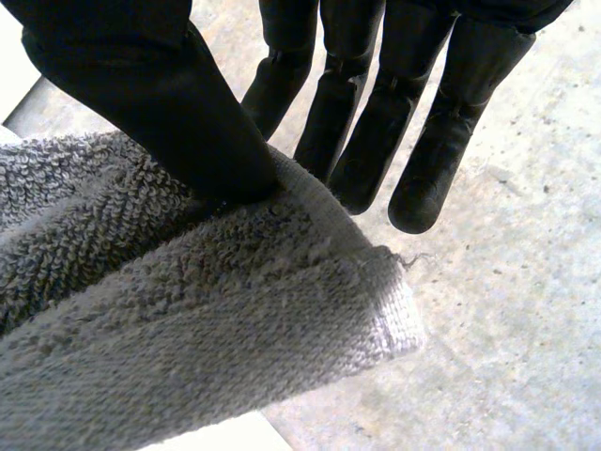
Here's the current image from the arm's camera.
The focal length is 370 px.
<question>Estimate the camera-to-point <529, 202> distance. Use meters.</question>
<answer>0.586 m</answer>
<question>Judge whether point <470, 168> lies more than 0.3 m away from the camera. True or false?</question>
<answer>true</answer>
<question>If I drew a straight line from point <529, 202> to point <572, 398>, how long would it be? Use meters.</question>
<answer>0.298 m</answer>
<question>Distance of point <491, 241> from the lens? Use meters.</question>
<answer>0.591 m</answer>
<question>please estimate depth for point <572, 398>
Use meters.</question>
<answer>0.540 m</answer>
